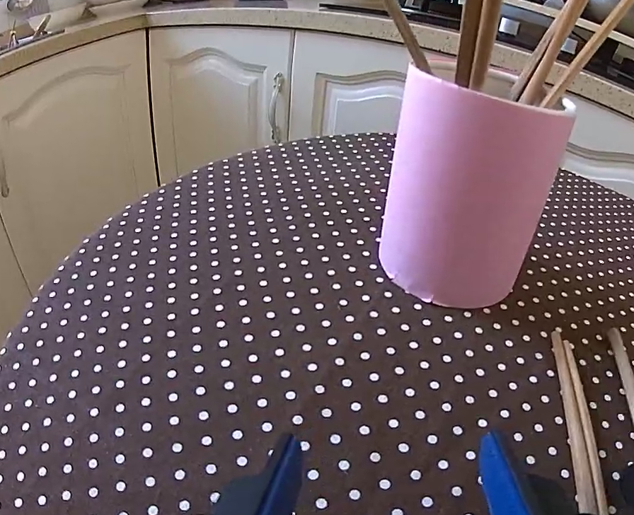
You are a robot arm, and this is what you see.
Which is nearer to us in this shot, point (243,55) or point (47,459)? Point (47,459) sits closer.
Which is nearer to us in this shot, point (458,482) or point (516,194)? Point (458,482) sits closer.
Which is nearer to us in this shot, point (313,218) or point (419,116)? Point (419,116) sits closer.
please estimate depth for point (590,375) About 17.9 cm.
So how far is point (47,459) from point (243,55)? 79.3 cm
